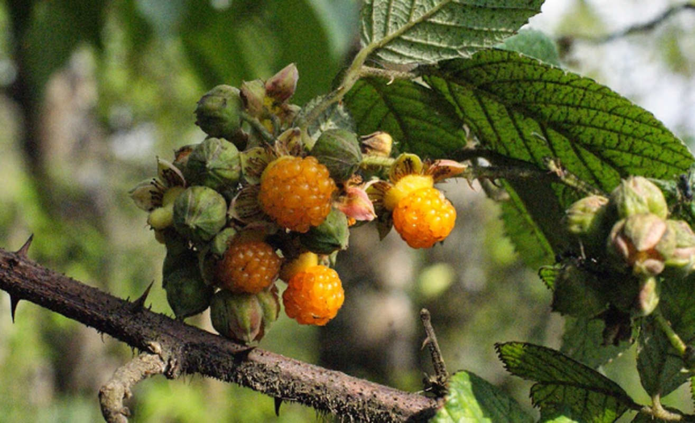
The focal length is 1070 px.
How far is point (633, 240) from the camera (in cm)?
13.0
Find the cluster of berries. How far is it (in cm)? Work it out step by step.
Location: (278, 207)
Opposite edges: (158, 237), (461, 165)
Span in the image = √((461 - 158)² + (237 - 165)²) = 311 px
Physical span ≈ 4.5 cm
Distance from the camera = focal length × physical span / span in the image = 1070 × 4.5 / 311 = 15.5 cm
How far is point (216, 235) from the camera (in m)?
0.150
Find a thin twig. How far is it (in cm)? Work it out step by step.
Location: (436, 357)
Opposite edges: (425, 308), (441, 396)
Span in the image = √((441 - 425)² + (396 - 308)²) = 89 px
Physical span ≈ 1.2 cm
Distance from the camera = focal length × physical span / span in the image = 1070 × 1.2 / 89 = 14.4 cm
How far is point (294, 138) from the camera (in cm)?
15.6
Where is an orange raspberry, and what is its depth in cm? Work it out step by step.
Location: (296, 192)
Opposite edges: (270, 163), (322, 221)
Span in the image = √((322 - 270)² + (221 - 163)²) = 78 px
Physical span ≈ 1.1 cm
Distance from the camera = focal length × physical span / span in the image = 1070 × 1.1 / 78 = 15.1 cm
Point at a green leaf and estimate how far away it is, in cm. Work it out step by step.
Location: (406, 116)
Opposite edges: (350, 92), (465, 142)
Span in the image = √((465 - 350)² + (142 - 92)²) = 125 px
Physical span ≈ 2.2 cm
Distance from the camera = focal length × physical span / span in the image = 1070 × 2.2 / 125 = 18.8 cm
